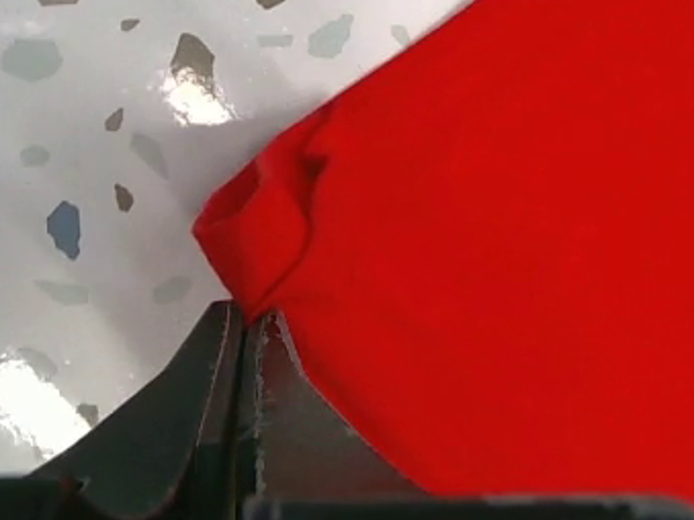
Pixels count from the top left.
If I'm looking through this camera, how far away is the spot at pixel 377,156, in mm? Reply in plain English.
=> The camera is 244 millimeters from the spot at pixel 377,156.
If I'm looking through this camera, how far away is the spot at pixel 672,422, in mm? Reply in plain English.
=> The camera is 311 millimeters from the spot at pixel 672,422.
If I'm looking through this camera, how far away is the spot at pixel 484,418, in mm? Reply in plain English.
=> The camera is 280 millimeters from the spot at pixel 484,418.
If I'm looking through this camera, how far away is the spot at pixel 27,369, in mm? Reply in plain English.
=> The camera is 219 millimeters from the spot at pixel 27,369.
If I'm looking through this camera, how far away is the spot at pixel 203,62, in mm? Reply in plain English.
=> The camera is 219 millimeters from the spot at pixel 203,62.
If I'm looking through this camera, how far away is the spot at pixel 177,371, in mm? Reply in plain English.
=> The camera is 108 millimeters from the spot at pixel 177,371.
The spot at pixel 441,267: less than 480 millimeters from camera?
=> yes
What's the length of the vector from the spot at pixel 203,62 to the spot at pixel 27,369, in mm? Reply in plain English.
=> Roughly 99 millimeters in a straight line.
